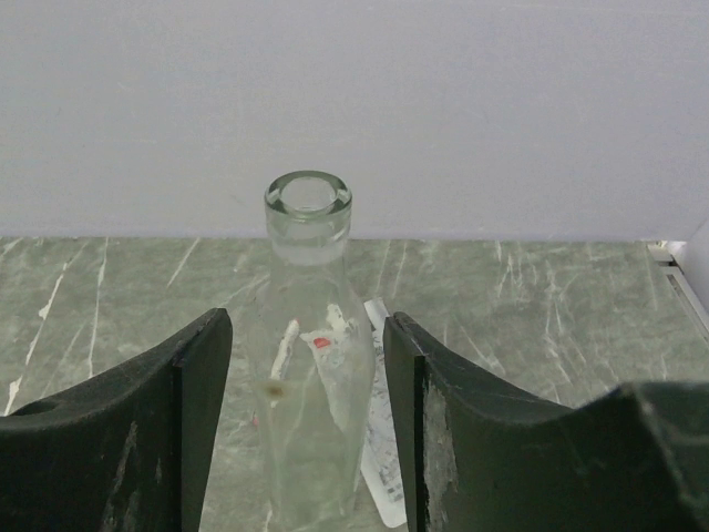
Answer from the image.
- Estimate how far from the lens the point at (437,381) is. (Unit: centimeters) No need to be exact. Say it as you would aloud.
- Nine centimetres.
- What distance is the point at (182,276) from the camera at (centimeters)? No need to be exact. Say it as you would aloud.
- Forty-five centimetres.
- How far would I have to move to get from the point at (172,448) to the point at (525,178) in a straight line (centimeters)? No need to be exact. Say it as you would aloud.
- Forty-four centimetres.
